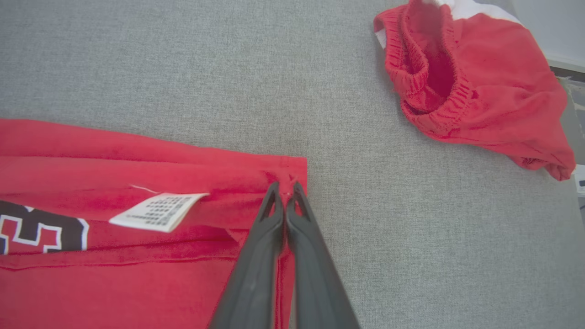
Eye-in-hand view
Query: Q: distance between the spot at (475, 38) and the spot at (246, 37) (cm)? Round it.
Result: About 18 cm.
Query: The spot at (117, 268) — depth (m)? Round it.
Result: That's 0.13 m.
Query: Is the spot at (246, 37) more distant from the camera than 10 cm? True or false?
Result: True
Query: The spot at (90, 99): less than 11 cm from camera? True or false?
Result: False
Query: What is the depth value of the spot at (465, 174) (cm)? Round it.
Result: I'd say 17 cm.
